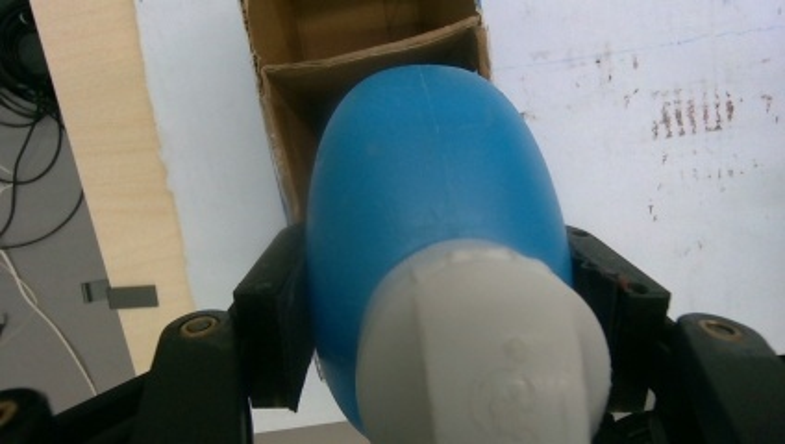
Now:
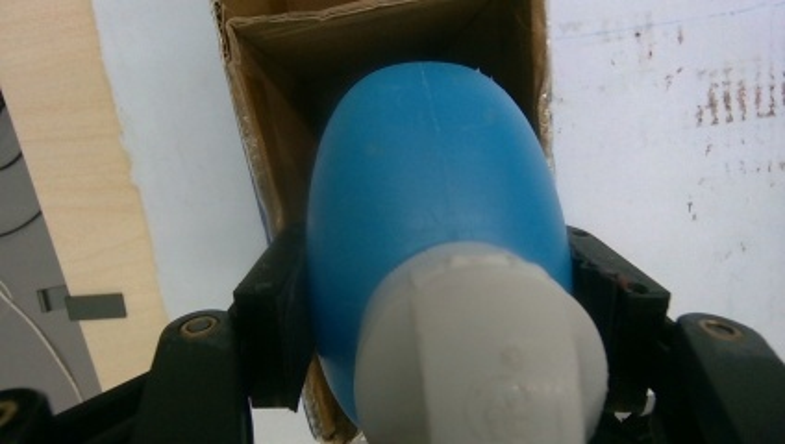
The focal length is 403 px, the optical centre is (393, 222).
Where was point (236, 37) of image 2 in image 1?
[267, 79]
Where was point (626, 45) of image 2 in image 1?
[589, 70]
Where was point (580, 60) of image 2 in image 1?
[549, 83]
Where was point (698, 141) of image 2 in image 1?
[656, 152]
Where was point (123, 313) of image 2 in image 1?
[155, 303]
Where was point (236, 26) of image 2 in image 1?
[267, 72]
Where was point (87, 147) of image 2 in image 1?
[130, 158]
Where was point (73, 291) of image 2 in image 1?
[113, 283]
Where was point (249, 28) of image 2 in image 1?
[276, 72]
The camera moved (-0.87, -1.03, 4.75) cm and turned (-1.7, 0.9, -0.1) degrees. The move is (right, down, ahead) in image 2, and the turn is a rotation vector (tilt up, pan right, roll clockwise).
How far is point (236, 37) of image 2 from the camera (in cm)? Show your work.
Match in image 1: (267, 79)
Lens distortion: small
Corrected for the turn = (267, 79) rotated by (1.7, -0.9, 0.1) degrees = (259, 64)
Disparity in y = 64 - 37 = 27 px
Pixels from centre = 64 - 222 = -158 px
Depth = (focal length · move down - pixels from centre · move ahead) / disparity = (403 · (-1.03) - (-158) · 4.75) / 27 = (-415.09 - (-750.5)) / 27 = 335.41 / 27 = 12.4 cm
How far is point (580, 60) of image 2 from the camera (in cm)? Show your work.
Match in image 1: (549, 83)
Lens distortion: small
Corrected for the turn = (549, 83) rotated by (1.7, -0.9, 0.1) degrees = (544, 71)
Disparity in x = 544 - 580 = -36 px
Pixels from centre = 544 - 393 = 151 px
Depth = (focal length · move right - pixels from centre · move ahead) / disparity = (403 · (-0.87) - 151 · 4.75) / (-36) = (-350.61 - 717.25) / (-36) = -1067.86 / (-36) = 29.7 cm
